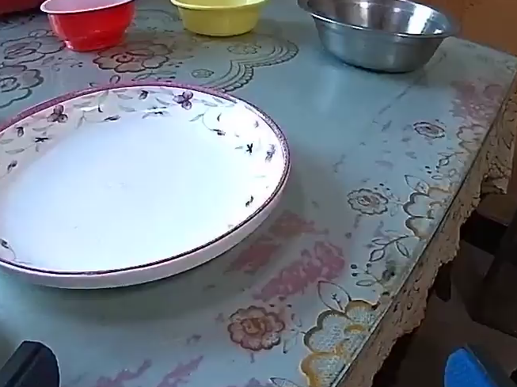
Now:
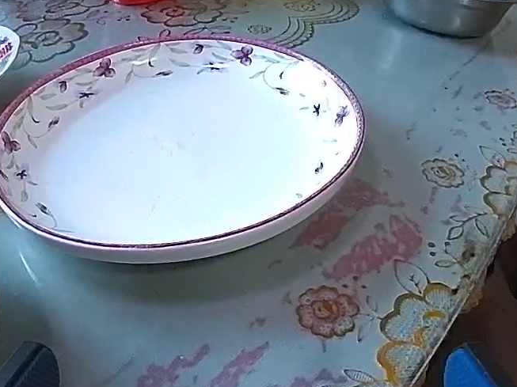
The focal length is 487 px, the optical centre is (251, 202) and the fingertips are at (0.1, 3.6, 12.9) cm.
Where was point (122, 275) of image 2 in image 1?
[74, 299]
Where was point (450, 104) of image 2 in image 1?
[378, 137]
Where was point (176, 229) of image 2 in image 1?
[120, 258]
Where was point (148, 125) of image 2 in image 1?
[96, 166]
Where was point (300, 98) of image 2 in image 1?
[235, 138]
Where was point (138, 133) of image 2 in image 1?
[88, 174]
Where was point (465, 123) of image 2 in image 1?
[392, 154]
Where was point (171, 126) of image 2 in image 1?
[117, 166]
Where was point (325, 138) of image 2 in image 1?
[255, 174]
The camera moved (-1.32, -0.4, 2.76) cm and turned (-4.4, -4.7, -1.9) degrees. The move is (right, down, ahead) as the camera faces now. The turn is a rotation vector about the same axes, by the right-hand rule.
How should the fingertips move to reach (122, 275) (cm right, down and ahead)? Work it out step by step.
Same point in image 1: (74, 299)
Lens distortion: too large to triangulate
Estimated depth: about 21.5 cm
Right of the camera: about -5.9 cm
Down from the camera: about 3.3 cm
From the fingertips = (right, down, depth) - fingertips = (-5.9, 3.3, 21.5) - (0.1, 3.6, 12.9) = (-6.0, -0.3, 8.6) cm
Between the fingers? no
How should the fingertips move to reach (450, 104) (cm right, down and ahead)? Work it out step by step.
Same point in image 1: (378, 137)
Lens distortion: too large to triangulate
Estimated depth: about 32.7 cm
Right of the camera: about 14.4 cm
Down from the camera: about -7.1 cm
From the fingertips = (right, down, depth) - fingertips = (14.4, -7.1, 32.7) - (0.1, 3.6, 12.9) = (14.3, -10.7, 19.8) cm
Between the fingers? no
